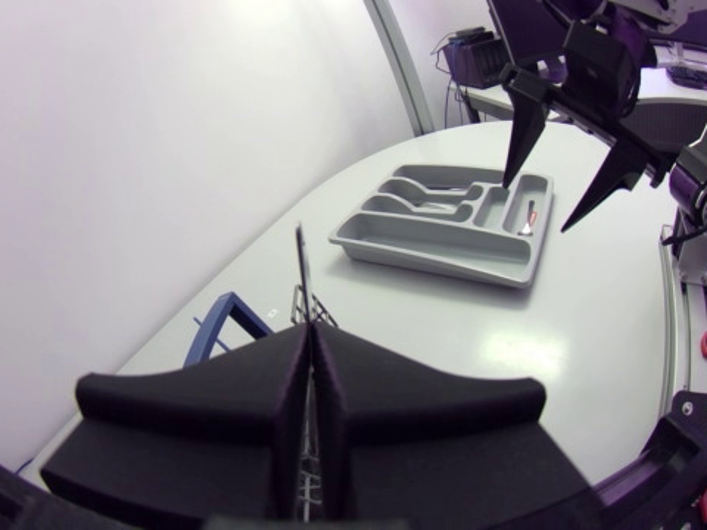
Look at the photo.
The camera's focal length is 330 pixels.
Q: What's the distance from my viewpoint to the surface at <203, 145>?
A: 0.705 m
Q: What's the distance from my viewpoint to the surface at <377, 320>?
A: 0.491 m
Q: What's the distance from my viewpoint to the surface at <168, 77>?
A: 0.591 m
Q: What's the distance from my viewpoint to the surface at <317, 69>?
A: 0.931 m
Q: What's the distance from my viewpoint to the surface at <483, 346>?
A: 0.391 m
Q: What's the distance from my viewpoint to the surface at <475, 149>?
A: 0.801 m
